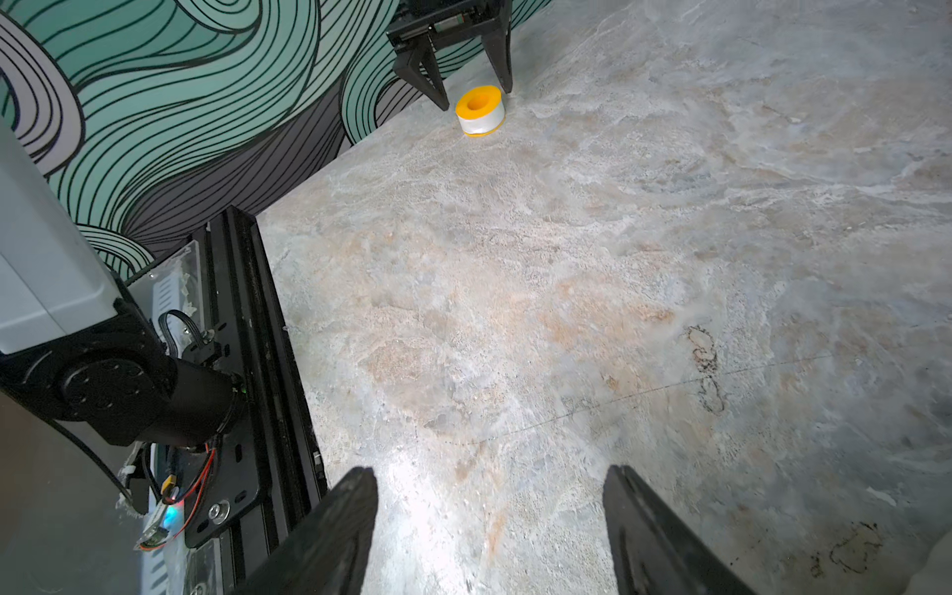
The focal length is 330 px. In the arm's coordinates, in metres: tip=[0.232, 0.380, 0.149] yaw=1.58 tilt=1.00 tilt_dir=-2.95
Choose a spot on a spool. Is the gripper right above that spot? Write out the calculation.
Spool: pixel (481, 112)
Where the gripper would land: (548, 492)
Gap right in the picture ≈ -0.044 m
Gap up in the picture ≈ 0.363 m
Picture right, in the arm's axes = (cos(yaw), sin(yaw)) = (cos(1.58), sin(1.58)) = (-0.009, 1.000)
Picture up, in the arm's axes = (-sin(yaw), cos(yaw)) = (-1.000, -0.009)
Move = gap right · picture right + gap up · picture up = -0.044 · (-0.009, 1.000) + 0.363 · (-1.000, -0.009) = (-0.363, -0.047) m
New position = tip + move = (0.232, 0.380) + (-0.363, -0.047) = (-0.131, 0.333) m
Distance to move = √((-0.363)² + (-0.047)²) = 0.366 m
Lined up (within 0.02 m)? 0.366 ≥ 0.02, so no
